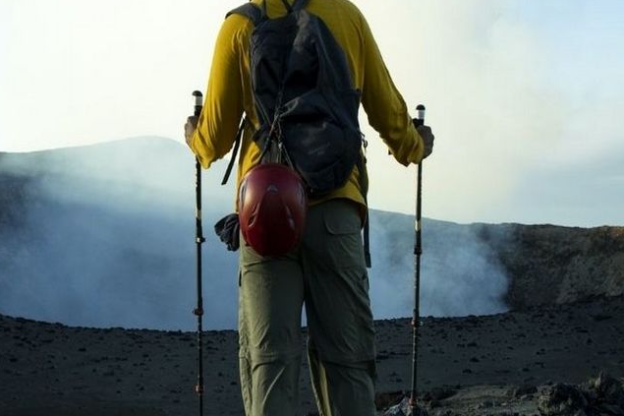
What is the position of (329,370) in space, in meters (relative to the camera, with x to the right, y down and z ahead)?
(0.07, 0.71, 3.34)

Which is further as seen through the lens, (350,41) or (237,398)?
(237,398)

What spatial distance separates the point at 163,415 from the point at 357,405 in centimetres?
972

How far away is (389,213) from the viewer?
137ft

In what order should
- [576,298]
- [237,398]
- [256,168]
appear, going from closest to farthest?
[256,168] → [237,398] → [576,298]

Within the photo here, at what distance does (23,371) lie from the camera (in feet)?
46.6

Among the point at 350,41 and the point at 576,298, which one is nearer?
the point at 350,41

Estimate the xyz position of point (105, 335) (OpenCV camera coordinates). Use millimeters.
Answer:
(-4851, 2998, 17509)

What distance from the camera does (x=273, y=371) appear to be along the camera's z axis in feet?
10.6

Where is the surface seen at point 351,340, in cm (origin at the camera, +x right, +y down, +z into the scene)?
(17, 58, 330)

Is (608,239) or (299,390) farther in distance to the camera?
(608,239)

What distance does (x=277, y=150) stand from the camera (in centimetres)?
327

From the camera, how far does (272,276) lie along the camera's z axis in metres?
3.24

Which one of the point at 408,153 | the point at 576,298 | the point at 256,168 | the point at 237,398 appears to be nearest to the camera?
the point at 256,168

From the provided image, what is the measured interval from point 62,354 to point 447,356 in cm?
839

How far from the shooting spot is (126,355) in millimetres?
16046

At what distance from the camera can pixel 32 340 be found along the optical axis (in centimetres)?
1624

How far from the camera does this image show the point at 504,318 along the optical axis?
21.0 metres

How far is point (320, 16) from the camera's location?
10.8 feet

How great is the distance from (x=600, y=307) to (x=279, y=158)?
1987 centimetres

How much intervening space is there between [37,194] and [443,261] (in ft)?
65.2

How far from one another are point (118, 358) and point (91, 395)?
2.66m

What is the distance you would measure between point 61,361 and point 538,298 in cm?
2350
